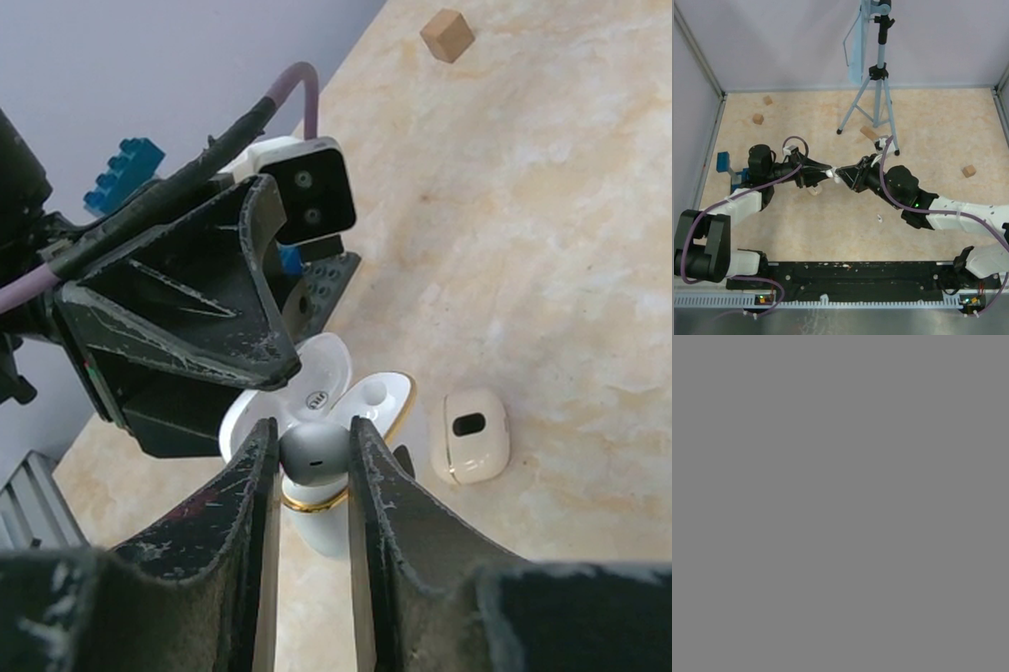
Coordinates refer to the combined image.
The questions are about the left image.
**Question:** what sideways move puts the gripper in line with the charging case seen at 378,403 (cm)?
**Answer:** Right: 1.6 cm

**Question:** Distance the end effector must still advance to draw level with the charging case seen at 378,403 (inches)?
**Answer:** 0.8 in

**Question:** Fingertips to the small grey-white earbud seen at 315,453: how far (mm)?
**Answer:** 10 mm

